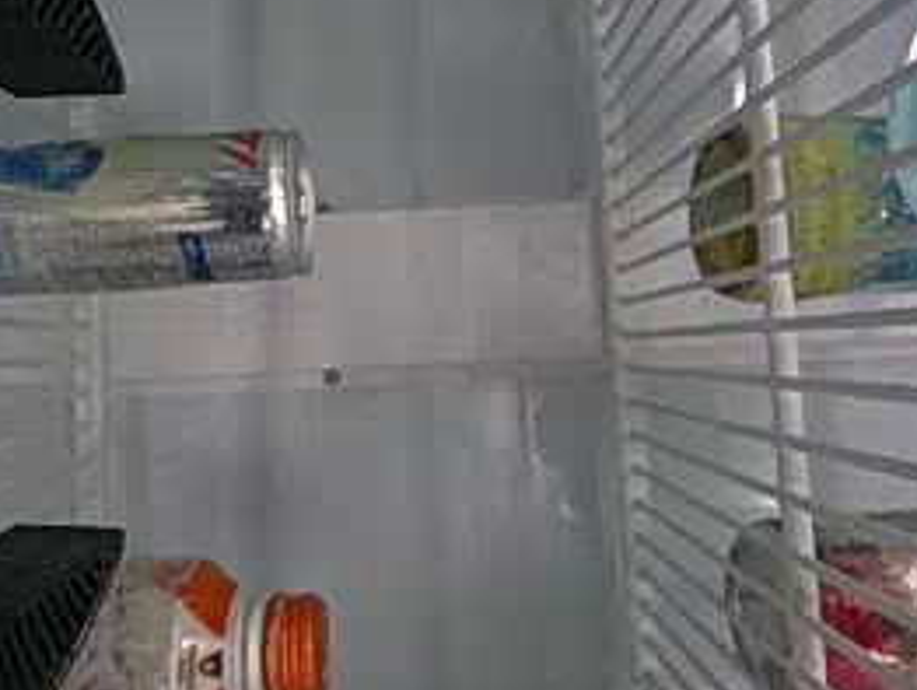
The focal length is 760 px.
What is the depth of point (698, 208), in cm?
28.3
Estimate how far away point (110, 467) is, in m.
0.41
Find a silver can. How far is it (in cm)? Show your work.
Position in the image: (141, 211)
Opposite edges: (101, 143), (110, 289)
Apparent size = √((110 - 101)² + (289 - 143)²) = 146 px
True size ≈ 4.9 cm
Distance from the camera = focal length · true size / apparent size = 760 · 4.9 / 146 = 25.5 cm
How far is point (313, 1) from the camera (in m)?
0.42
